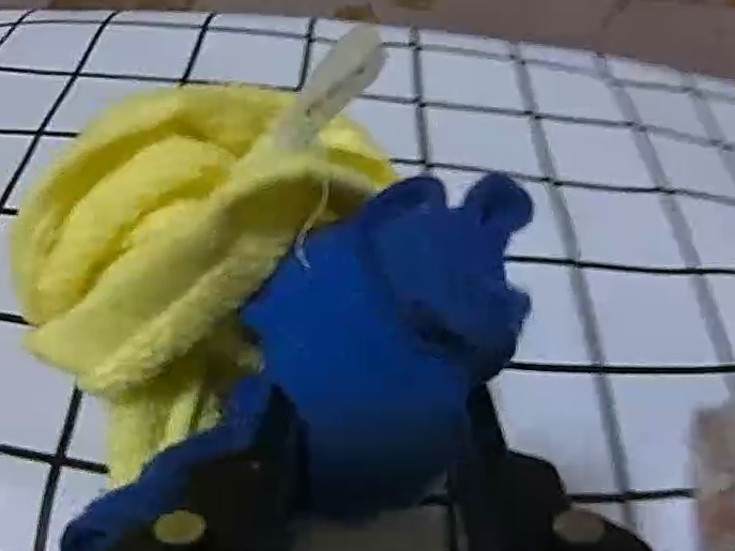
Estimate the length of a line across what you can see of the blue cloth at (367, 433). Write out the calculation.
True size ≈ 3.9 cm
Edge pixels: (258, 346), (431, 484)
Apparent size = √((431 - 258)² + (484 - 346)²) = 221 px
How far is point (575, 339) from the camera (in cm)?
17.6
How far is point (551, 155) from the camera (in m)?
0.233
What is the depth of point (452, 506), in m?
0.139
